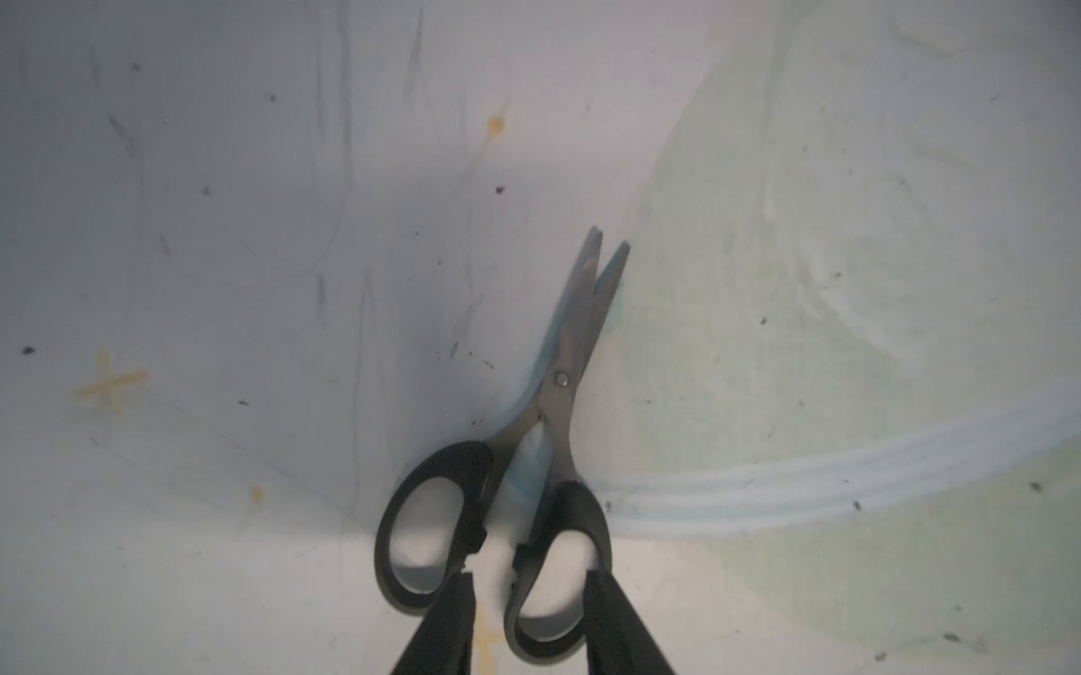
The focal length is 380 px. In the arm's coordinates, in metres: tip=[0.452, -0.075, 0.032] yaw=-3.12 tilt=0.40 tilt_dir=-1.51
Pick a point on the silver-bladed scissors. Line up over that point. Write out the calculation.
Silver-bladed scissors: pixel (470, 462)
Going straight down, the gripper lands at: (530, 533)
Error right in the image ≈ -0.018 m
Error up in the image ≈ 0.020 m
Image right, in the arm's axes = (cos(yaw), sin(yaw)) = (cos(-3.12), sin(-3.12)) = (-1.000, -0.022)
Image up, in the arm's axes = (-sin(yaw), cos(yaw)) = (0.022, -1.000)
Move = error right * image right + error up * image up = -0.018 * (-1.000, -0.022) + 0.020 * (0.022, -1.000) = (0.018, -0.020) m
Goal = tip + move = (0.452, -0.075) + (0.018, -0.020) = (0.470, -0.095) m
Length of the move = sqrt(0.018^2 + (-0.020)^2) = 0.027 m
Already lined up (within 0.02 m)? 0.027 >= 0.02, so no
